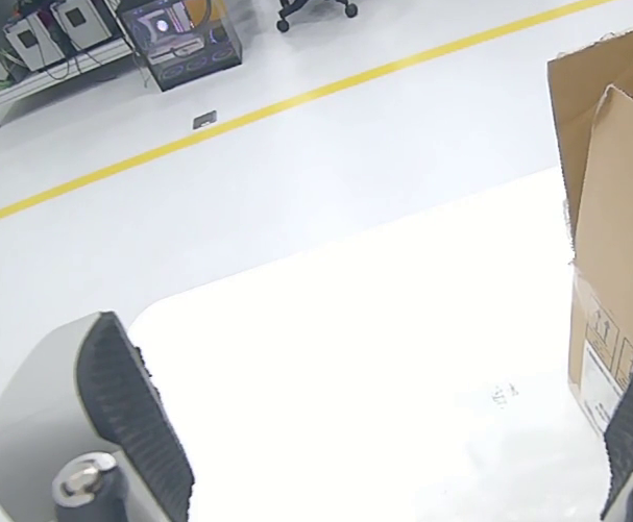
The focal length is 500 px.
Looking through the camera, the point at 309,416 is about 486 millimeters away.
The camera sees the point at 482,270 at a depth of 533 millimeters.
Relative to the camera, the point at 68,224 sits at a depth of 2248 millimeters.
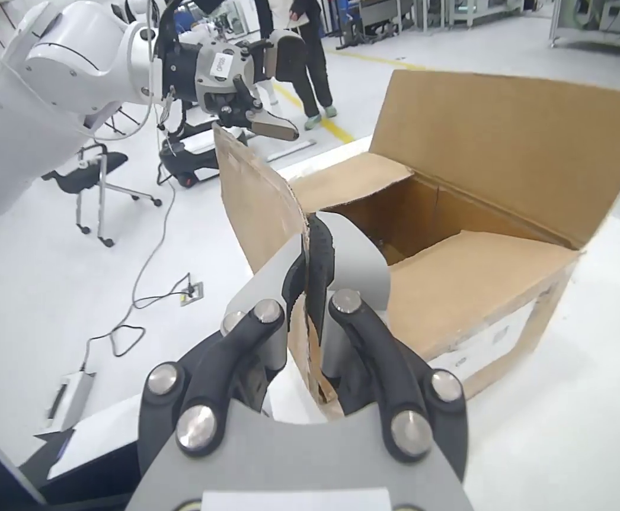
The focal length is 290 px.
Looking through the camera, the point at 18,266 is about 2015 millimeters away.
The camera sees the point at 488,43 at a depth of 3110 millimeters.
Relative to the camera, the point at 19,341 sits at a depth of 1499 millimeters.
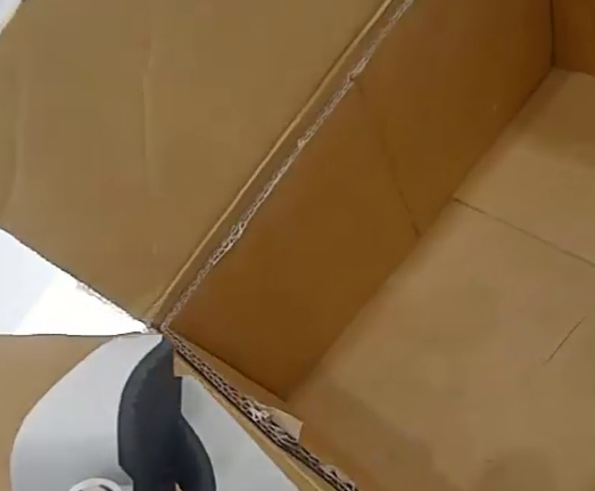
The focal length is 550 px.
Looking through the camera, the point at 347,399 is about 371 millimeters away.
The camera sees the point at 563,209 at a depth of 380 millimeters.
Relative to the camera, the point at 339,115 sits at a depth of 295 millimeters.
